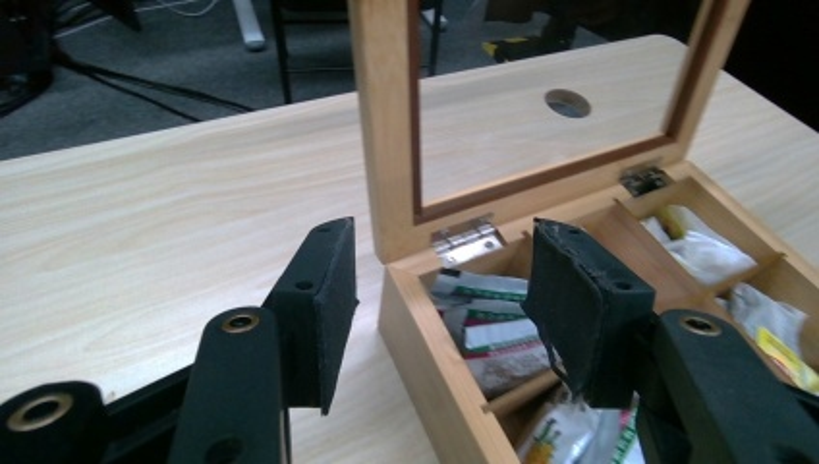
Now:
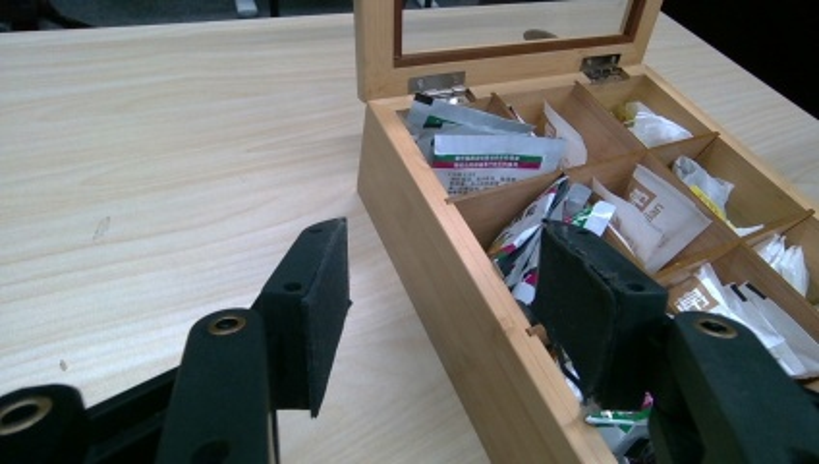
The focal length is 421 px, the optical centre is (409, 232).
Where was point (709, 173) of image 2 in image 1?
[773, 297]
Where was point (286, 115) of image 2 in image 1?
[298, 233]
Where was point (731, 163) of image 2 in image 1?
[801, 289]
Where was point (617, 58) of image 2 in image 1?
[658, 161]
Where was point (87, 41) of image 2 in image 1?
[89, 161]
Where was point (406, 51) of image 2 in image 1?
[427, 202]
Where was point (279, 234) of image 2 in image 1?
hidden
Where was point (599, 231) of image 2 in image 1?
hidden
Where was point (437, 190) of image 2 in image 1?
[472, 393]
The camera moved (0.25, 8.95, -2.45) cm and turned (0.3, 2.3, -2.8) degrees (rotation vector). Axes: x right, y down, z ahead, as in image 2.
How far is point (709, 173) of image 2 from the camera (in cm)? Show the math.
Same point in image 1: (773, 297)
Lens distortion: small
Corrected for the turn = (773, 297) rotated by (-0.3, -2.3, 2.8) degrees = (741, 314)
Disparity in y = 314 − 173 = 141 px
Pixels from centre = 314 − 232 = 82 px
Depth = (focal length × move down − pixels from centre × move ahead) / disparity = (421 × 8.95 − 82 × (-2.45)) / 141 = (3767.95 − (-200.9)) / 141 = 3968.85 / 141 = 28.1 cm
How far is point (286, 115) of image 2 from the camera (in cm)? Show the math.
Same point in image 1: (298, 233)
Lens distortion: small
Corrected for the turn = (298, 233) rotated by (-0.3, -2.3, 2.8) degrees = (280, 229)
Disparity in y = 229 − 115 = 114 px
Pixels from centre = 229 − 232 = -3 px
Depth = (focal length × move down − pixels from centre × move ahead) / disparity = (421 × 8.95 − (-3) × (-2.45)) / 114 = (3767.95 − 7.35) / 114 = 3760.6 / 114 = 33.0 cm
